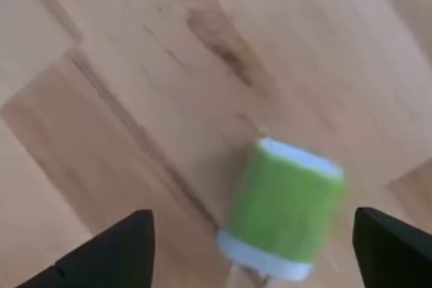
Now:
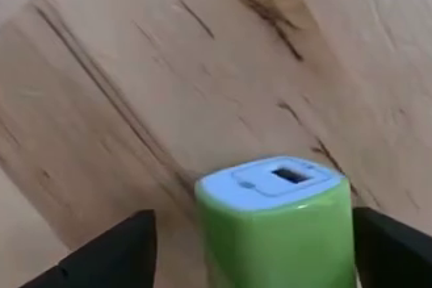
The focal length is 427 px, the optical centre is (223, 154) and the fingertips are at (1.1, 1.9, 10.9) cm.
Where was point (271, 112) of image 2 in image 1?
[232, 121]
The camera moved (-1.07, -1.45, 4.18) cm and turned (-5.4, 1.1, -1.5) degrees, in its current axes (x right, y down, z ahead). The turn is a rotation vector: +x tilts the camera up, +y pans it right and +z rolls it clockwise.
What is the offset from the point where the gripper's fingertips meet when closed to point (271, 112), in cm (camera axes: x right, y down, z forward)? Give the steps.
Same point in image 1: (232, 121)
Lens distortion: small
Without the rotation = (232, 121) rotated by (5.4, -1.1, 1.5) degrees = (225, 80)
Parallax in x = 225 - 271 = -46 px
Pixels from centre = 225 - 223 = 2 px
Depth = (focal length · move right - pixels from centre · move ahead) / parallax = (427 · (-1.07) - 2 · 4.18) / (-46) = (-456.89 - 8.36) / (-46) = -465.25 / (-46) = 10.1 cm
Right of the camera = (x - centre x) · depth / focal length = (271 - 223) · 10.1 / 427 = 1.1 cm
Down from the camera = (y - centre y) · depth / focal length = (112 - 154) · 10.1 / 427 = -1.0 cm
From the fingertips = (right, down, depth) - fingertips = (1.1, -1.0, 10.1) - (1.1, 1.9, 10.9) = (0.0, -2.9, -0.8) cm
Between the fingers? no
